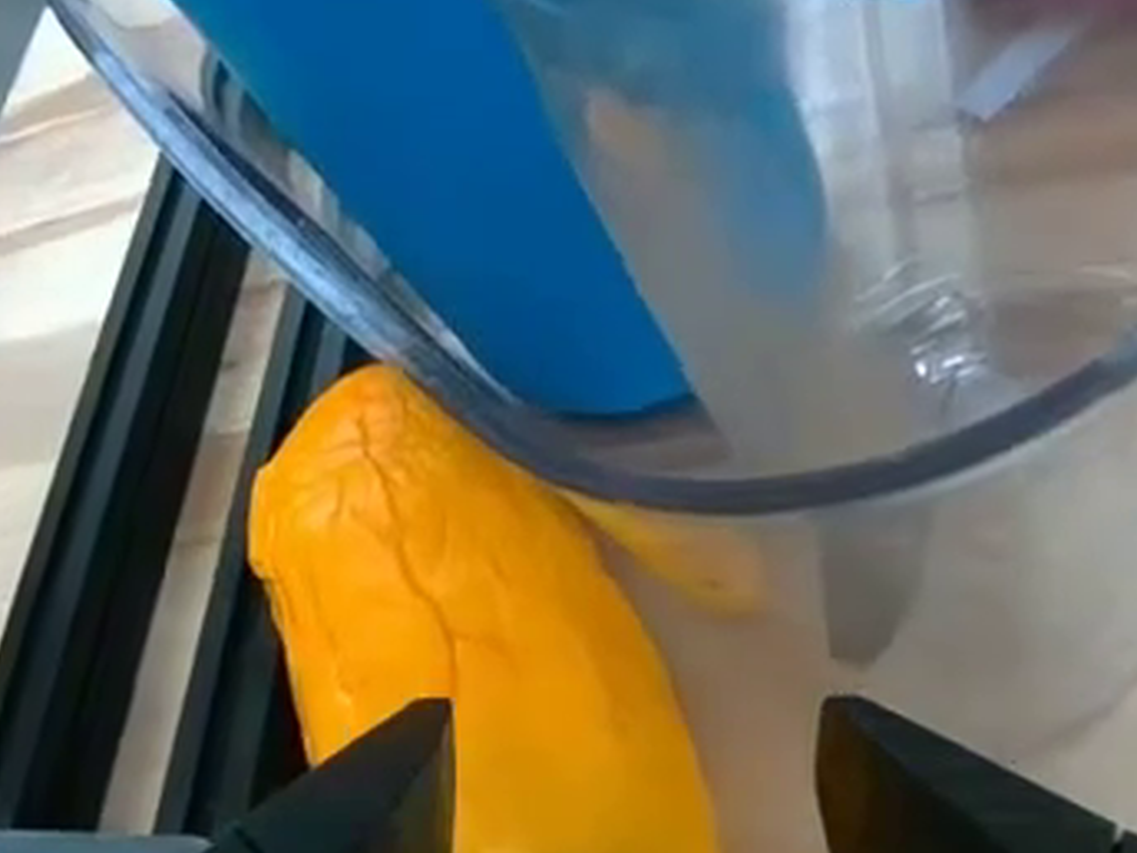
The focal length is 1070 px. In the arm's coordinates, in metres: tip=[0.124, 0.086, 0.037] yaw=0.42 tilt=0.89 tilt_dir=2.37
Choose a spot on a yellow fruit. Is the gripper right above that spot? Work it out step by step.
Yellow fruit: at (444, 590)
Where the gripper would land: (780, 840)
Error right in the picture ≈ -0.031 m
Error up in the picture ≈ 0.027 m
Picture right, in the arm's axes = (cos(yaw), sin(yaw)) = (cos(0.42), sin(0.42)) = (0.913, 0.408)
Picture up, in the arm's axes = (-sin(yaw), cos(yaw)) = (-0.408, 0.913)
Move = error right · picture right + error up · picture up = -0.031 · (0.913, 0.408) + 0.027 · (-0.408, 0.913) = (-0.039, 0.012) m
New position = tip + move = (0.124, 0.086) + (-0.039, 0.012) = (0.085, 0.098) m
Distance to move = √((-0.039)² + 0.012²) = 0.041 m
Lined up (within 0.02 m)? 0.041 ≥ 0.02, so no
